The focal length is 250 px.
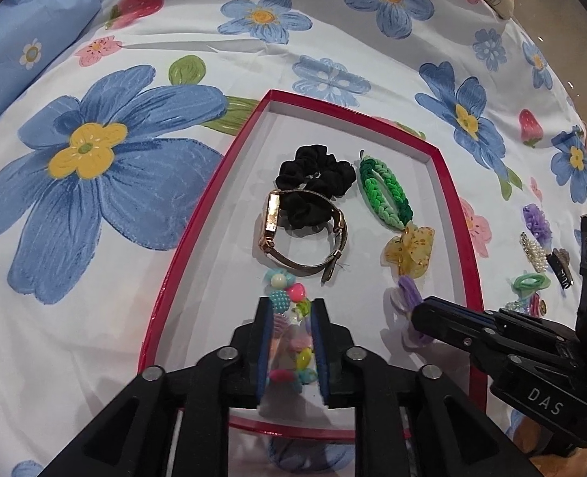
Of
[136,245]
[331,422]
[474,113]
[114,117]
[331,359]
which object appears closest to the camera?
[331,359]

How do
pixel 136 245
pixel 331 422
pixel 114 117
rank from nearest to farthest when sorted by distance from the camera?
pixel 331 422, pixel 136 245, pixel 114 117

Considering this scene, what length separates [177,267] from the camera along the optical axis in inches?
4.90

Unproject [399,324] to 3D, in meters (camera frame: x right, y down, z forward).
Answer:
(0.075, 0.060, 0.158)

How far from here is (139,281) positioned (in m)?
0.128

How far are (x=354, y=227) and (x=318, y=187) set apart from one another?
4.2cm

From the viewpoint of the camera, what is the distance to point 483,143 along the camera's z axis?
38.3cm

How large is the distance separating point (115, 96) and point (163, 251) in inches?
8.19

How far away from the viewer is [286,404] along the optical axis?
117mm

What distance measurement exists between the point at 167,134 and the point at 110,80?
152mm

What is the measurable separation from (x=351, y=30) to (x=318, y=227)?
1.233 ft

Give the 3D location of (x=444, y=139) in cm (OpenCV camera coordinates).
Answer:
(23.2, -15.4, 31.2)

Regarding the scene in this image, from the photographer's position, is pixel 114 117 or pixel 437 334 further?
pixel 114 117

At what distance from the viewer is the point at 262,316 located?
0.102m

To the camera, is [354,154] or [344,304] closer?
[344,304]

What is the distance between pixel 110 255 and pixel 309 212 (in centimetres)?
13.8

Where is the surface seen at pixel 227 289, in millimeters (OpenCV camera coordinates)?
(-40, 31, 145)

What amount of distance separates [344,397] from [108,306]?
134 millimetres

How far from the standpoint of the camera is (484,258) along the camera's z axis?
0.719ft

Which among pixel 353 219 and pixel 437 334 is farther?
pixel 353 219

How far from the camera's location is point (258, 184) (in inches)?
7.57

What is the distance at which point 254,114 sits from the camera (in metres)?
0.206

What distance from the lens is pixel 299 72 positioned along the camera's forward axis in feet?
0.955
